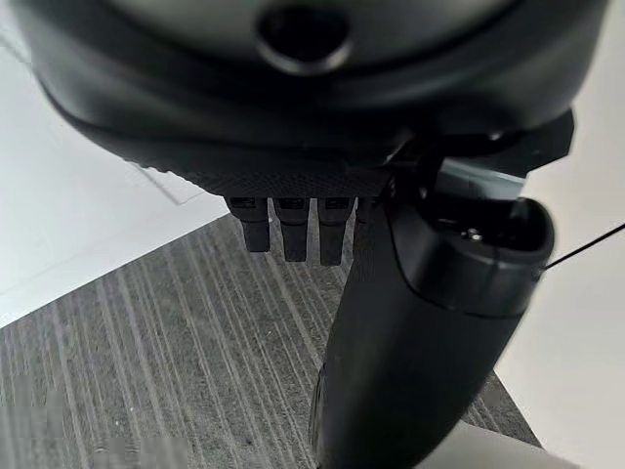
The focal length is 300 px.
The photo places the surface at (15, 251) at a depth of 17.8 inches.
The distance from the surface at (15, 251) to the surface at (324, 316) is 19.7 inches.
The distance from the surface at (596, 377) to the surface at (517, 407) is 9.1 inches.
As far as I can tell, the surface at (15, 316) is 22.1 inches from the camera.
